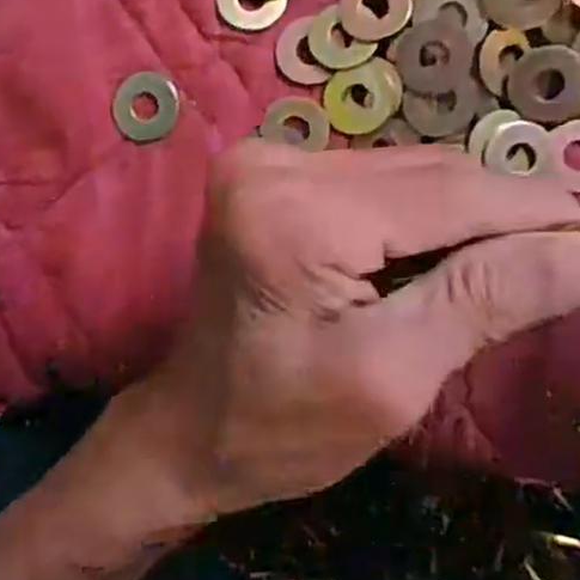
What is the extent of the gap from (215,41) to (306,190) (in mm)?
137

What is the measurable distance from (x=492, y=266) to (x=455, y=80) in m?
0.113

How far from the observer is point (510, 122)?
0.288 m

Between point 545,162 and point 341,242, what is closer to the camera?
point 341,242

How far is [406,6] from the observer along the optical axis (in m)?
0.281

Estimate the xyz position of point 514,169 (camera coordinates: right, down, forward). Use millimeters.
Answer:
(77, -42, 289)

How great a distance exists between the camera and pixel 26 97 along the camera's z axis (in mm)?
295

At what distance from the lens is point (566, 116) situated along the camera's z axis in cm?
28.9

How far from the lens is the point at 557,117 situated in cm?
28.9

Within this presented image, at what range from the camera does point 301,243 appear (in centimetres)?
17.4

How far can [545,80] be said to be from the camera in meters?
0.287

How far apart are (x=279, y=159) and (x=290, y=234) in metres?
0.031

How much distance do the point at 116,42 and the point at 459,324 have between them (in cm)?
17.7

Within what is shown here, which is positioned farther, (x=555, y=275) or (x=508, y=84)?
(x=508, y=84)

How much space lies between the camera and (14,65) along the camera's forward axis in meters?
0.294

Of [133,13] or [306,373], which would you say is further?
[133,13]

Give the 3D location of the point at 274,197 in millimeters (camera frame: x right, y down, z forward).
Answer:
(-3, -20, 175)

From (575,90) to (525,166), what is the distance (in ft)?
0.099

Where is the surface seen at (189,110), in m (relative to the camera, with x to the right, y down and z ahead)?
(-0.037, -0.067, 0.297)

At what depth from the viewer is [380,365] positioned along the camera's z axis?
187 millimetres
